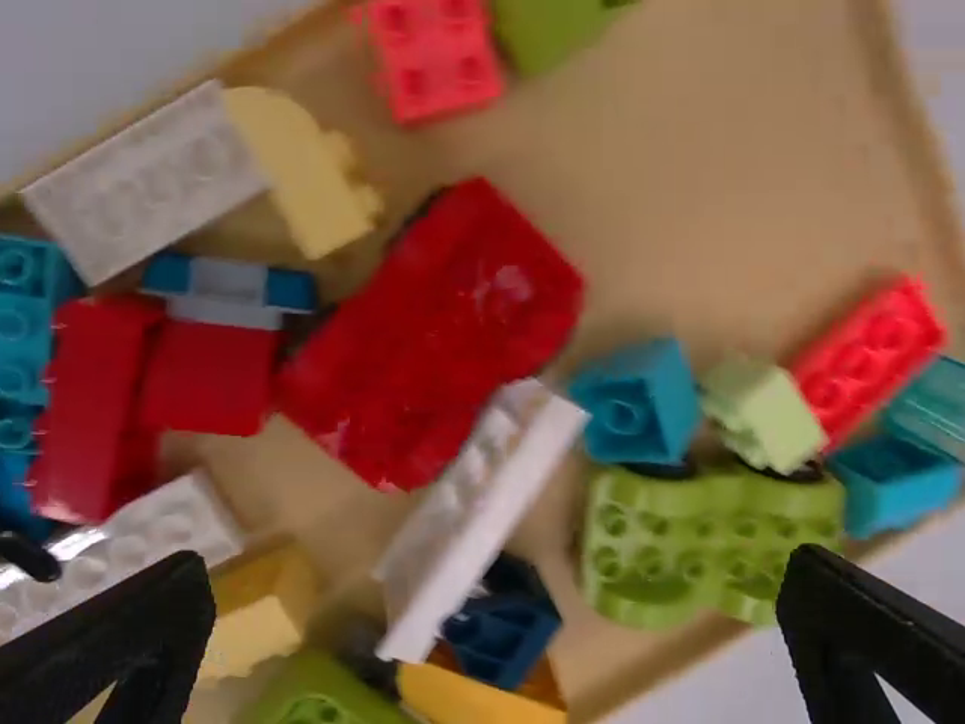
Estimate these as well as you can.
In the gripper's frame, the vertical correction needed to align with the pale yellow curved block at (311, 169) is 5.0 cm up.
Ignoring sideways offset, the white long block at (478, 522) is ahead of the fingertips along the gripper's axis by 7.6 cm.
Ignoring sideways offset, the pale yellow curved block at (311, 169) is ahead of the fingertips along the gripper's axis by 10.1 cm.
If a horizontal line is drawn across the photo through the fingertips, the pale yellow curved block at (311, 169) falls above it.
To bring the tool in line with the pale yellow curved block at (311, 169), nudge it left.
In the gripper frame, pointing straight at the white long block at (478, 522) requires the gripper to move down.
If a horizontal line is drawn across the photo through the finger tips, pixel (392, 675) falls below it.
